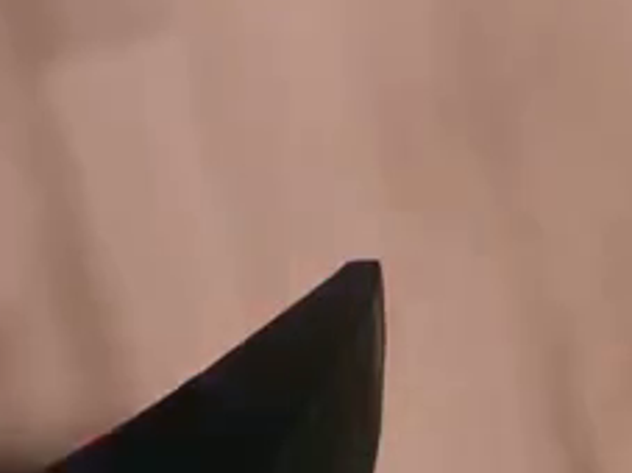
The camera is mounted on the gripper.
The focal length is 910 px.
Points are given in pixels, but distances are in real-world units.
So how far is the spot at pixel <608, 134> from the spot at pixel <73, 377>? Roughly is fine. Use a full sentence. The estimated distance from the spot at pixel <73, 377> to the spot at pixel <608, 134> is 185 millimetres.
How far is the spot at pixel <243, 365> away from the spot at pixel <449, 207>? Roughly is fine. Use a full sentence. The distance separating the spot at pixel <243, 365> and the spot at pixel <449, 207> is roughly 191 millimetres.
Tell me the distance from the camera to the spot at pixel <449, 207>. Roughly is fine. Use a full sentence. Looking through the camera, the spot at pixel <449, 207> is about 266 millimetres away.
